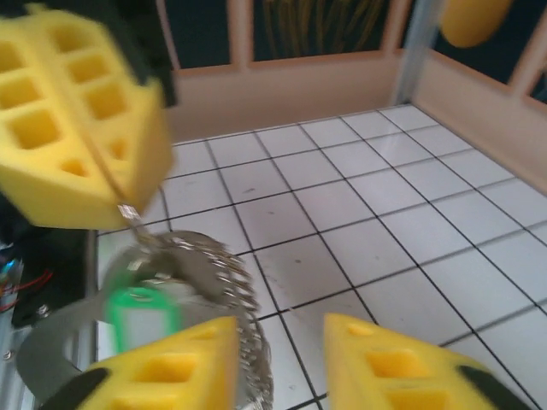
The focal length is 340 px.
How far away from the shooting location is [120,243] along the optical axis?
46.5 cm

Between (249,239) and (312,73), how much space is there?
1.478 ft

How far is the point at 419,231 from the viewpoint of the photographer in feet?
1.633

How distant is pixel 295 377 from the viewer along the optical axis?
341 millimetres

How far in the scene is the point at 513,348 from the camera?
1.210 ft

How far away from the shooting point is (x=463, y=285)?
42.8 cm

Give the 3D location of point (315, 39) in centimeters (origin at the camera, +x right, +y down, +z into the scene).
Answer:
(8.9, -35.2, 69.9)

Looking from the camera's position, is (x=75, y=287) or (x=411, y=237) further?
(x=411, y=237)

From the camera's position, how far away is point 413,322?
1.274 feet

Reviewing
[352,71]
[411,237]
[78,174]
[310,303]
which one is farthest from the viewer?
[352,71]

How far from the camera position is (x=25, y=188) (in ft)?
0.283

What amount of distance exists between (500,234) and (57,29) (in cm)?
57.2

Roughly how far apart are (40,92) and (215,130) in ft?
2.183

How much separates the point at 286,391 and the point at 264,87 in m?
0.592

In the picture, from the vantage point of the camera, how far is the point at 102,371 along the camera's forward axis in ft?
0.210

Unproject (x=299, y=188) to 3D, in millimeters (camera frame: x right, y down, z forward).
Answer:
(44, -34, 563)

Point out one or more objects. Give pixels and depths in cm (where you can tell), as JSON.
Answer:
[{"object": "keys", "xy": [141, 295], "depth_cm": 10.5}, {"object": "keyring", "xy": [214, 265]}]

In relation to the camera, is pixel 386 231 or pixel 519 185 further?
pixel 519 185
